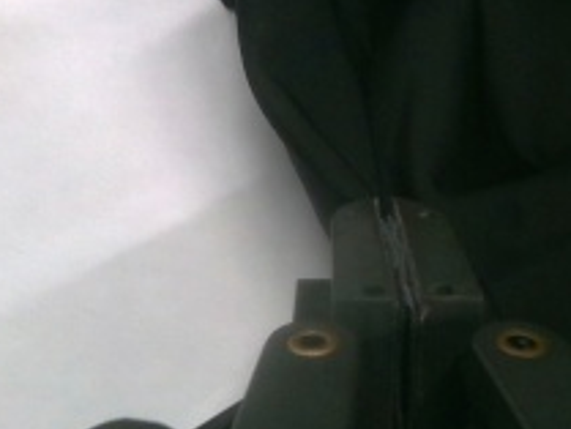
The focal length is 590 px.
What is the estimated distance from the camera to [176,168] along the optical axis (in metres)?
0.13

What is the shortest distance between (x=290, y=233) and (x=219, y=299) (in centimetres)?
2.1

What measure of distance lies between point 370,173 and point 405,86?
0.03 metres

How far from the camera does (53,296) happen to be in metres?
0.11

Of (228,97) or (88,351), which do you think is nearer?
(88,351)

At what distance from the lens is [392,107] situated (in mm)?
144

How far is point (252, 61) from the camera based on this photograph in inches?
5.47

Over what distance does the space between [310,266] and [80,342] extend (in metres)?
0.05

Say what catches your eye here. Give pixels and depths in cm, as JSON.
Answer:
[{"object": "black cloth", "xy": [566, 91], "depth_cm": 16.2}]

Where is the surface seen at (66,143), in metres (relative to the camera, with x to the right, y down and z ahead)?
(-0.045, -0.015, 0.126)

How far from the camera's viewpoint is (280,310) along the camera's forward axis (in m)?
0.12

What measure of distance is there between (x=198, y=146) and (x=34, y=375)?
5.7 centimetres

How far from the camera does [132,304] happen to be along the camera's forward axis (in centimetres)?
11.5

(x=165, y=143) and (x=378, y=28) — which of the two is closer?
(x=165, y=143)

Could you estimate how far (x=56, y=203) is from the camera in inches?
4.73

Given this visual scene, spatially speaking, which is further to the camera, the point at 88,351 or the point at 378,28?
the point at 378,28

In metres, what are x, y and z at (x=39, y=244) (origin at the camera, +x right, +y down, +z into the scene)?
(-0.047, 0.006, 0.116)

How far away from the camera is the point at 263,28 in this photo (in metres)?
0.14
